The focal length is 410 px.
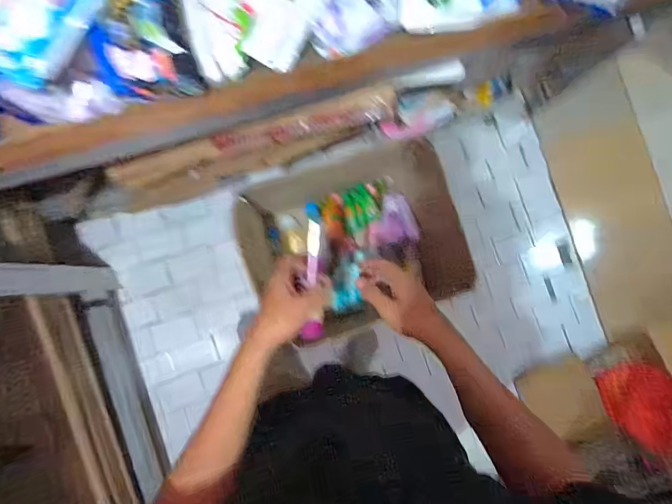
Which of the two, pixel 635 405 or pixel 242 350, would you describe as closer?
pixel 242 350

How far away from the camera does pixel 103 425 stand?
3.851 feet

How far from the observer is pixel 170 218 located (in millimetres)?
1412

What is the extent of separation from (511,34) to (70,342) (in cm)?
129.5

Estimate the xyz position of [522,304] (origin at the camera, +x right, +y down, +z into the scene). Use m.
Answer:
(0.670, 0.188, 1.431)

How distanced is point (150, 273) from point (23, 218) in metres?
0.386

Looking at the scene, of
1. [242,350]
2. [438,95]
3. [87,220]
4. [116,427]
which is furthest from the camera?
[87,220]

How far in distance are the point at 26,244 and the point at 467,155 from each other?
1.348 meters

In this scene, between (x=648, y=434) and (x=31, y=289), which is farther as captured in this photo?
(x=648, y=434)

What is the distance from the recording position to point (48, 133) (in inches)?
29.65

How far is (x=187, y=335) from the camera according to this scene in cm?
145.5

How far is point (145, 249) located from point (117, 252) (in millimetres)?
85

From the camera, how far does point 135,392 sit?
4.358 feet

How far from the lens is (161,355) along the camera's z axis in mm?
1425

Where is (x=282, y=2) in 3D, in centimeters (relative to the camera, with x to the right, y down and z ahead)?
(-7.8, -37.5, 63.2)

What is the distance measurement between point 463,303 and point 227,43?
1.127 meters

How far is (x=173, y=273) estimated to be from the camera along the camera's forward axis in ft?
4.710

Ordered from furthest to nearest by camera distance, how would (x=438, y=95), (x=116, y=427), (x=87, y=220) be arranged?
(x=87, y=220)
(x=116, y=427)
(x=438, y=95)

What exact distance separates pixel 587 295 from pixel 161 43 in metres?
1.492

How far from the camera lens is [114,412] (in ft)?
4.019

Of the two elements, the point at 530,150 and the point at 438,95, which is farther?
the point at 530,150

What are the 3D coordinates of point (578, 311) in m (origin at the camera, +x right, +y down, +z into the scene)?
(0.878, 0.215, 1.423)

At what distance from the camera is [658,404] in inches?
49.80
